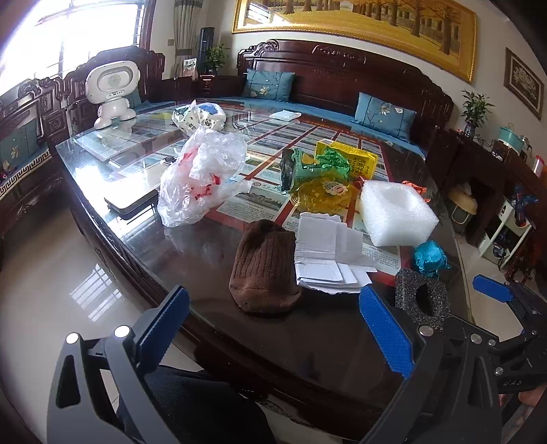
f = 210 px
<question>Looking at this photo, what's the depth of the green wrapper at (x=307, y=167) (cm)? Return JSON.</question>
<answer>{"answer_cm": 31.0}</answer>
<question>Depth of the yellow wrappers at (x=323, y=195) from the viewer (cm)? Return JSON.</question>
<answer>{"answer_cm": 26.4}</answer>
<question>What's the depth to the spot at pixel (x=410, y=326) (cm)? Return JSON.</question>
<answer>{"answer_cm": 6.7}</answer>
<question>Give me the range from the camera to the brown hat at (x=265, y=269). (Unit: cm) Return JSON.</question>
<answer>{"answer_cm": 17.4}</answer>
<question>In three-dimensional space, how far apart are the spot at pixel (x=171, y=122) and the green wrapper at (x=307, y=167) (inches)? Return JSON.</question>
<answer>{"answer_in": 22.5}</answer>
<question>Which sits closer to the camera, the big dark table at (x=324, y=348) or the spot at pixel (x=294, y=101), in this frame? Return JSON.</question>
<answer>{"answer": "big dark table at (x=324, y=348)"}</answer>
